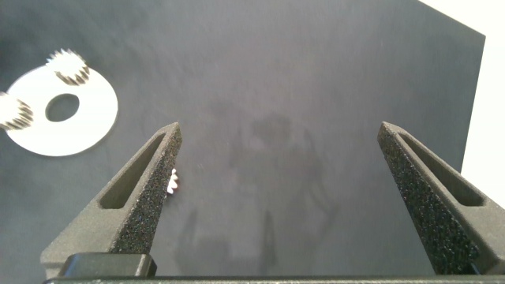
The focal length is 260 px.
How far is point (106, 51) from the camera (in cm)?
40.6
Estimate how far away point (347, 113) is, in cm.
44.2
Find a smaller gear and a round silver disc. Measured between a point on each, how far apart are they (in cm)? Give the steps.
Smaller gear: pixel (65, 63), depth ≈ 35.0 cm
Round silver disc: pixel (51, 138), depth ≈ 34.5 cm
Gap in the image plane ≈ 10.5 cm
Depth gap = 35.0 - 34.5 = 0.5 cm
Straight-line distance = √(gap in the image plane² + depth gap²) = √(10.5² + 0.5²) = 10.5 cm
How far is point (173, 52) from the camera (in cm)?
42.4
